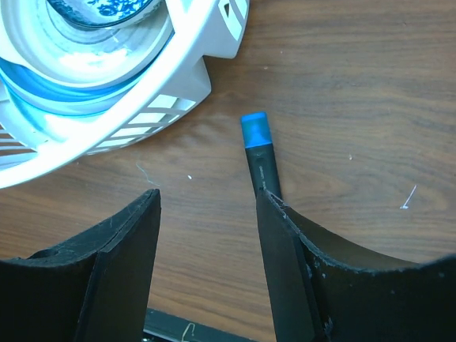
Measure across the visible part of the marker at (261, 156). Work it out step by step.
Real size ≈ 2.6 cm
Endpoints: (247, 159), (274, 154)
Apparent size = √((274 - 247)² + (159 - 154)²) = 27 px
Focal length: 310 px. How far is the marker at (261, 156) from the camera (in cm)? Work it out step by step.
Depth = focal length · real size / apparent size = 310 · 2.6 / 27 = 29.9 cm
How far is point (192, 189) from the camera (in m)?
0.34
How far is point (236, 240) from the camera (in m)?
0.33
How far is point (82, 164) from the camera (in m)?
0.39
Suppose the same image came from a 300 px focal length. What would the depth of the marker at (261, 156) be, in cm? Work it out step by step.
Depth = focal length · real size / apparent size = 300 · 2.6 / 27 = 28.9 cm
